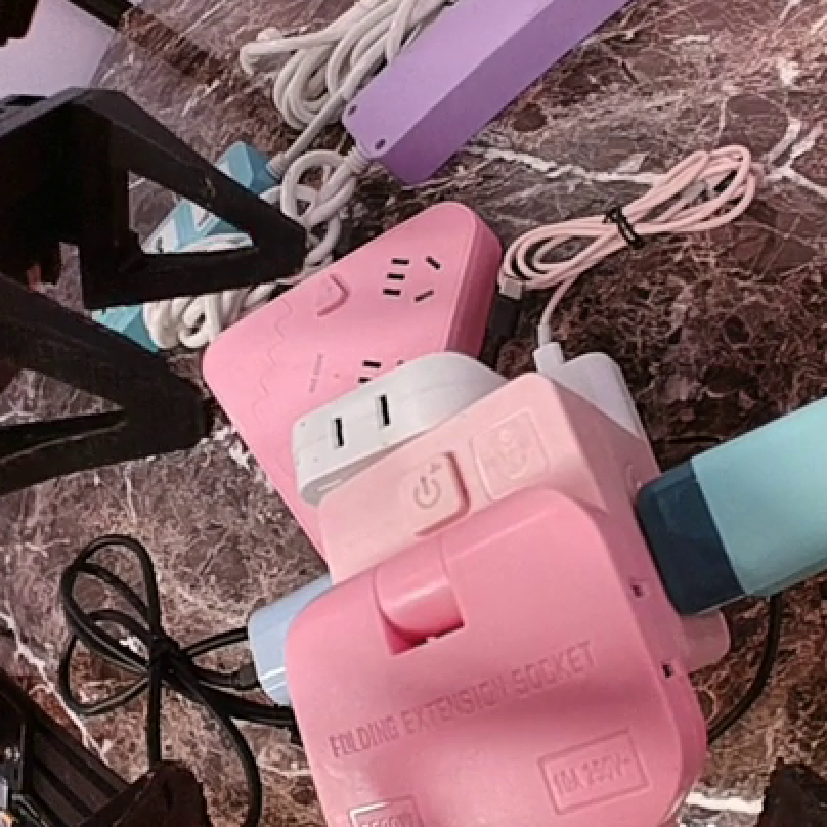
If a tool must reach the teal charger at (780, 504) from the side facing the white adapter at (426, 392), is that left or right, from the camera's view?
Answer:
Left.
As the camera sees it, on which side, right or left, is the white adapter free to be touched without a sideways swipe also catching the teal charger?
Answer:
Left.
